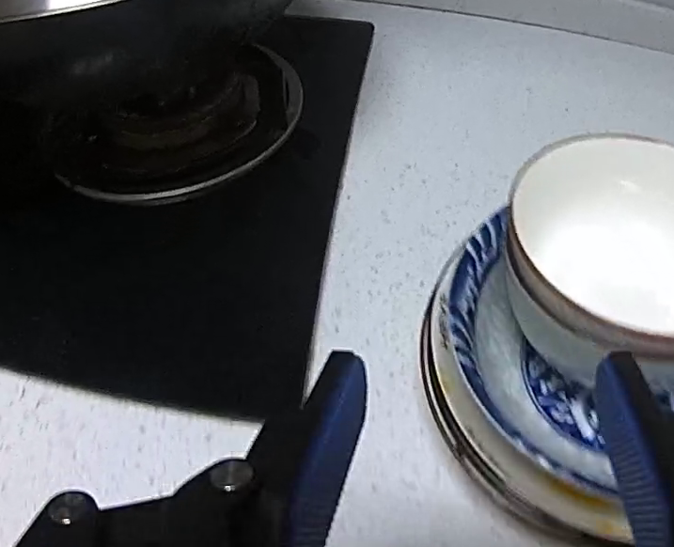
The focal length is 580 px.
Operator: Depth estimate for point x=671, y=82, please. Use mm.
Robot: About 485 millimeters
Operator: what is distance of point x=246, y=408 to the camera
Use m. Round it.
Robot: About 0.27 meters
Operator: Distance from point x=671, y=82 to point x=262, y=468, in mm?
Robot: About 571 millimeters
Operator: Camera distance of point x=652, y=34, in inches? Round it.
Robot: About 20 inches
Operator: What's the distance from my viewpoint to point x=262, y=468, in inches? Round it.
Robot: About 3 inches
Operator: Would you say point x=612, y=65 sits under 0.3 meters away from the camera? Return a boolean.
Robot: False
